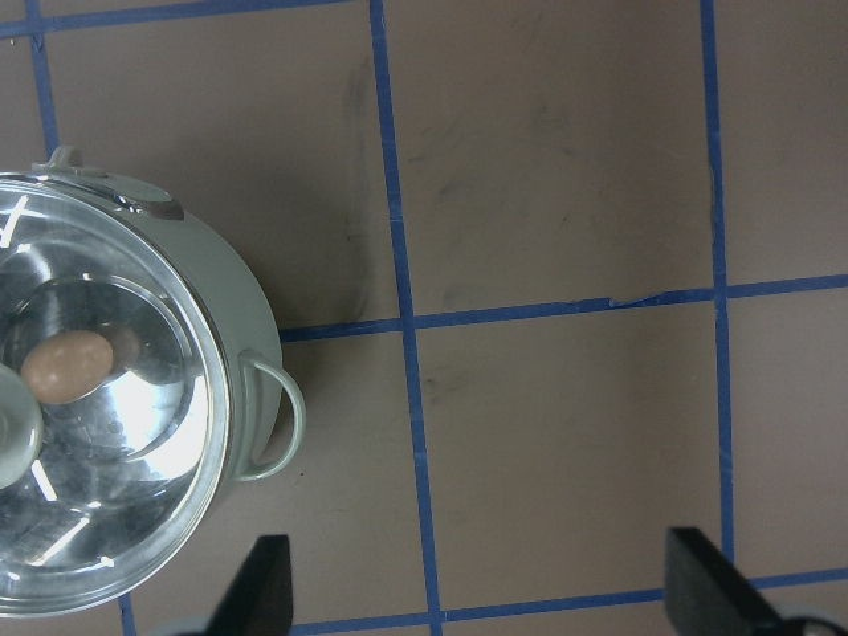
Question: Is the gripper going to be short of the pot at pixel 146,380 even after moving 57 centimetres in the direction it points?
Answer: No.

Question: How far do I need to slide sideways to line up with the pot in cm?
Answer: Left by 19.6 centimetres.

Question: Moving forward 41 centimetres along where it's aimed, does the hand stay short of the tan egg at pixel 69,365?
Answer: No.

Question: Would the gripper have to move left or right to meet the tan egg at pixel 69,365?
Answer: Left.

